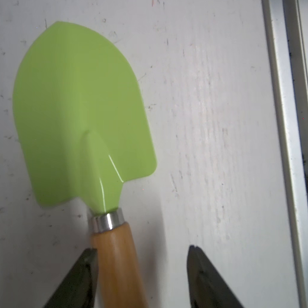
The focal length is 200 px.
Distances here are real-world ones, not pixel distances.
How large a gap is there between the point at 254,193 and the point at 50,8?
0.551 feet

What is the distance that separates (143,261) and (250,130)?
10.2cm

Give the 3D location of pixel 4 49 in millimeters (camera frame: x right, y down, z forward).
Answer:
(-93, -61, 116)

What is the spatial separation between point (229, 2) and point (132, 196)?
13.0cm

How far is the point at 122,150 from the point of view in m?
0.121

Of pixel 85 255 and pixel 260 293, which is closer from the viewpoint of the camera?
pixel 85 255

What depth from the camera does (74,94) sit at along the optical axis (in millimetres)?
114

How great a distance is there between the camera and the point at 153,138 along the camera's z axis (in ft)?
0.412

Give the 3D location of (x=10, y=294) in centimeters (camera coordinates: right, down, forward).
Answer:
(-8.9, 8.1, 12.3)

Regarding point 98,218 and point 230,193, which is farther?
point 230,193

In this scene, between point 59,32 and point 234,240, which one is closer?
point 59,32

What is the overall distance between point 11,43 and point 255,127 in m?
0.160

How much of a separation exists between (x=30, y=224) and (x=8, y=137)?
0.052 metres

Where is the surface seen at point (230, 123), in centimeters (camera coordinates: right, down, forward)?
(4.8, -1.8, 13.0)

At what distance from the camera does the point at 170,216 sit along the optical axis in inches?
5.07

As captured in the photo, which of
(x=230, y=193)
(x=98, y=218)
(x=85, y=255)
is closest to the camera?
(x=85, y=255)

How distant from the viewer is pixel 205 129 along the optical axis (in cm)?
12.8

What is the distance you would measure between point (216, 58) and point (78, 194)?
0.115m

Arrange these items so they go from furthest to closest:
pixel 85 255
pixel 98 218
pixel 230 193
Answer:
pixel 230 193, pixel 98 218, pixel 85 255

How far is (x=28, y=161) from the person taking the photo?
0.383 feet

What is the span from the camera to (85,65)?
0.378ft

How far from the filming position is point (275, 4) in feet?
0.419

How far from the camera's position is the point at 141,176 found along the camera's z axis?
0.410 feet
